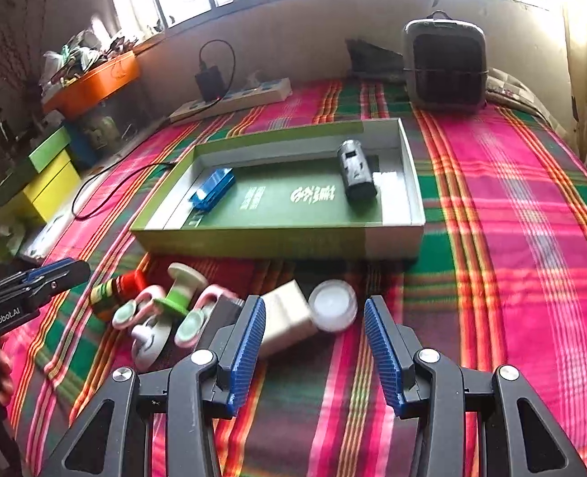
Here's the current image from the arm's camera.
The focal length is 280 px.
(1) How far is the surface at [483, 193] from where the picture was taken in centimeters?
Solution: 20.4 centimetres.
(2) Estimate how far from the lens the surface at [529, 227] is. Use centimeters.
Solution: 16.6 centimetres.
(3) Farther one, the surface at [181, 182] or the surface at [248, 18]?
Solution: The surface at [248, 18].
